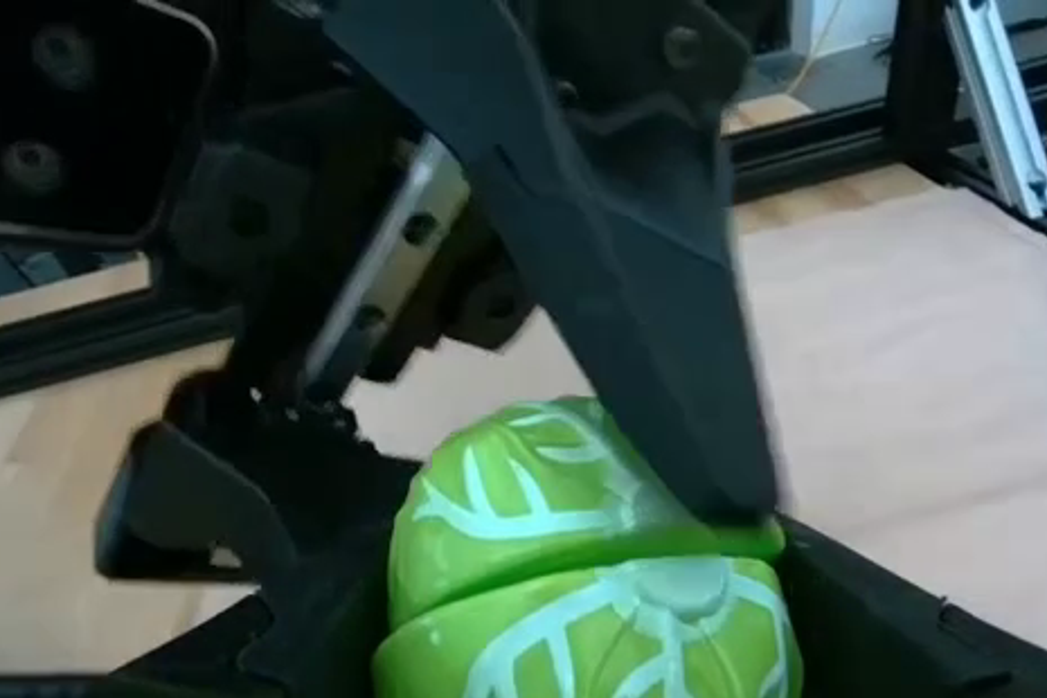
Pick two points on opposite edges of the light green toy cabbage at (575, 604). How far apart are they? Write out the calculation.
Physical size ≈ 4.2 cm
Endpoints: (390, 604), (782, 604)
Size in the image = 782 − 390 = 392 px
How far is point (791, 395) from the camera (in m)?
0.340
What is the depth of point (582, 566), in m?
0.072
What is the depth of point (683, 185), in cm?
9.4
